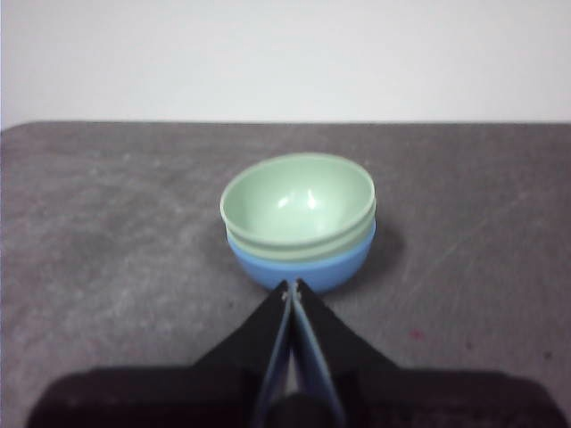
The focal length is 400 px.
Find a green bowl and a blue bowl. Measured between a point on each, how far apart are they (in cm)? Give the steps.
Green bowl: at (298, 207), depth ≈ 40.7 cm
Blue bowl: at (326, 274), depth ≈ 32.1 cm
Difference in the image plane ≈ 5.9 cm
Depth difference = 40.7 − 32.1 = 8.6 cm
Straight-line distance = √(difference in the image plane² + depth difference²) = √(5.9² + 8.6²) = 10.4 cm
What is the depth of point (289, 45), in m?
0.71
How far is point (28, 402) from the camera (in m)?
0.29
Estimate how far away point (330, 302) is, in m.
0.35
